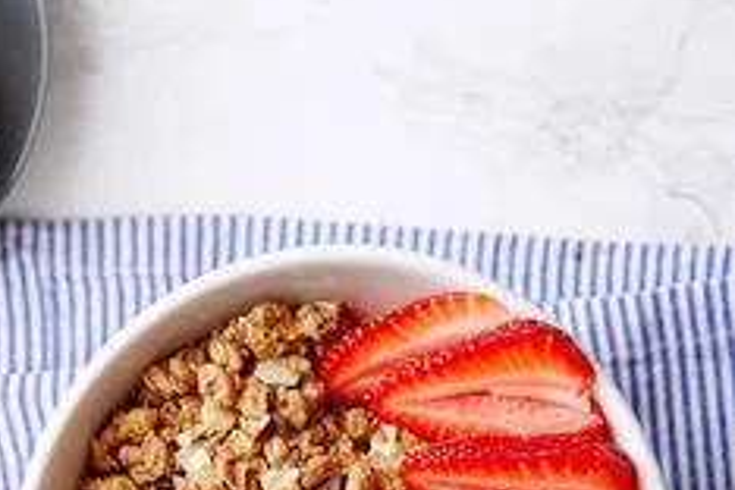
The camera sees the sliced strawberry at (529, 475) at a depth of 71 cm.
